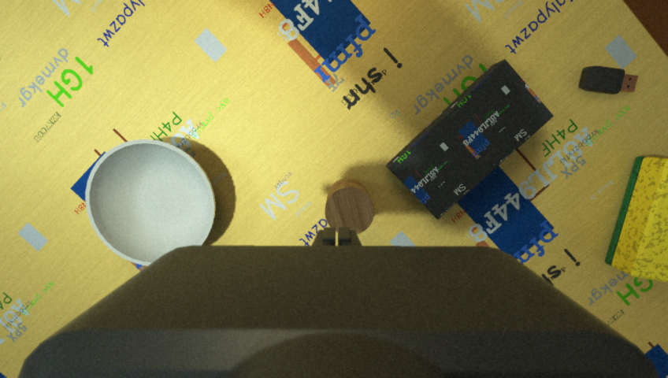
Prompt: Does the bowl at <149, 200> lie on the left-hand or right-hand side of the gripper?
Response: left

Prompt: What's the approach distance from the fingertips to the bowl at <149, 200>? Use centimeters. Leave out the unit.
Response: 11.8

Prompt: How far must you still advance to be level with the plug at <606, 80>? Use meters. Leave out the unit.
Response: 0.112

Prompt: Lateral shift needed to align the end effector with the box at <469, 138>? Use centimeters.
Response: right by 9.7

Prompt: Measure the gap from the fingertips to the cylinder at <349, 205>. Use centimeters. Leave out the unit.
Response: 7.2

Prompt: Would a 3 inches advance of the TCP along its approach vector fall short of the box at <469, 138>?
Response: Yes

